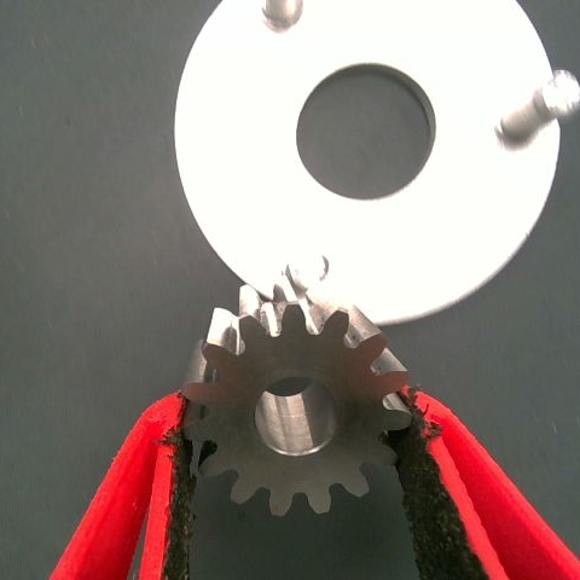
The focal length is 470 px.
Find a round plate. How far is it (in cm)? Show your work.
Position in the image: (409, 253)
Edges: (178, 161), (555, 161)
Size in pixels = 555 - 178 = 377 px
True size: about 13.5 cm
Distance from the camera = focal length * true size / size in pixels = 470 * 13.5 / 377 = 16.8 cm
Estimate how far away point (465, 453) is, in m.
0.075
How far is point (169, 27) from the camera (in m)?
0.174
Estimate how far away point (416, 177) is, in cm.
17.2
